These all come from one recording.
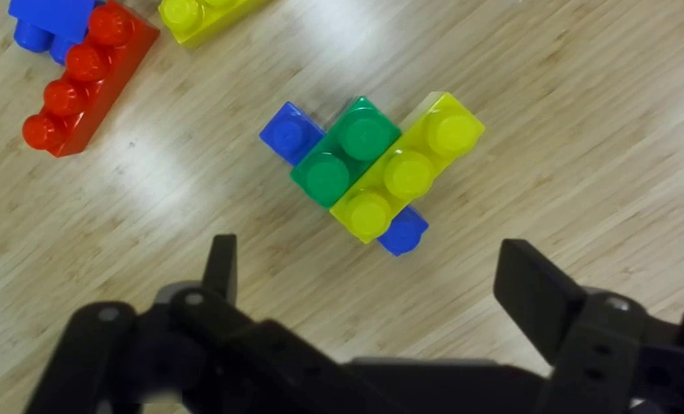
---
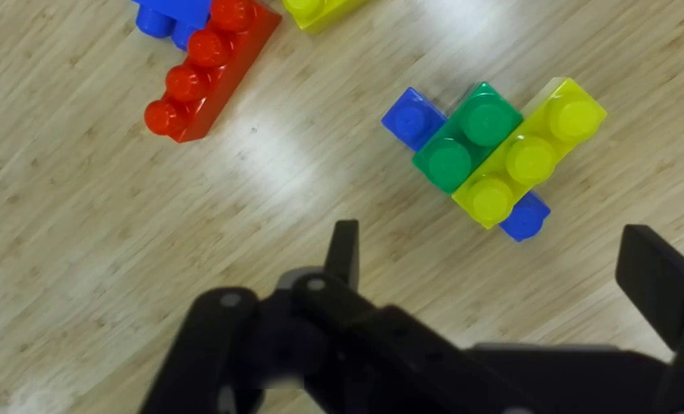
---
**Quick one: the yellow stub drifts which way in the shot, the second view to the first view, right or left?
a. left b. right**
a

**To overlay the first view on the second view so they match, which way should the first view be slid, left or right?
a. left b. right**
b

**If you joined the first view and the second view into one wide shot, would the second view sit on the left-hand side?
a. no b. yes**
b

